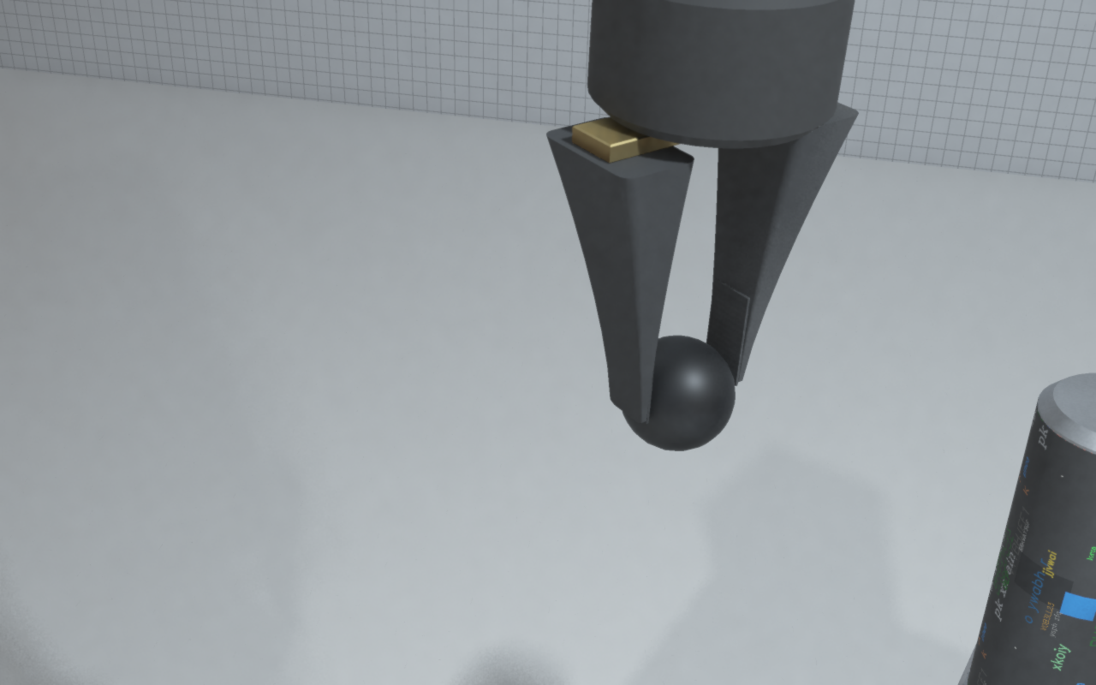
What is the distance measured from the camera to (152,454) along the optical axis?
218.9 centimetres

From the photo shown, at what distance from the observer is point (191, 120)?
3.773 m

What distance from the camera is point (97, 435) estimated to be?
2.237 m

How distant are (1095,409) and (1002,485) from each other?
188.4 cm

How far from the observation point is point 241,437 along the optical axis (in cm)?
224.1

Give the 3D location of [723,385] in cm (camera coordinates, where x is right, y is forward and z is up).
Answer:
(6.3, 44.1, -1.5)

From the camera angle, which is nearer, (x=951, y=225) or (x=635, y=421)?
(x=635, y=421)

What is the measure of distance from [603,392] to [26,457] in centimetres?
106.0

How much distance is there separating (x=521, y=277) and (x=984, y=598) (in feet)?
4.339

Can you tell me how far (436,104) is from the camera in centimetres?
386.7

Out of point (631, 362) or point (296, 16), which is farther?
point (296, 16)

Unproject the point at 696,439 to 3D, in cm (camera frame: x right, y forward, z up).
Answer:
(5.3, 44.3, -3.5)

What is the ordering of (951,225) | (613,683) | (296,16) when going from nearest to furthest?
(613,683) → (951,225) → (296,16)

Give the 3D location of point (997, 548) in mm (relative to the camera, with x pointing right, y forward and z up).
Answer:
(733, 2010, -336)

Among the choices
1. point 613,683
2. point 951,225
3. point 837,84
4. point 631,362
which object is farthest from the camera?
point 951,225

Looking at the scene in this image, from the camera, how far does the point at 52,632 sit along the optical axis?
70.26 inches

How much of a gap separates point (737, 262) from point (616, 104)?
95mm

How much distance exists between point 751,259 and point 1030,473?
0.118 m

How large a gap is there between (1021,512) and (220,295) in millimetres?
2488

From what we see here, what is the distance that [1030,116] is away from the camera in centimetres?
344.6

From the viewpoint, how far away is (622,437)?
227.2 centimetres

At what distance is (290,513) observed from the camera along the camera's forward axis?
204.7 cm
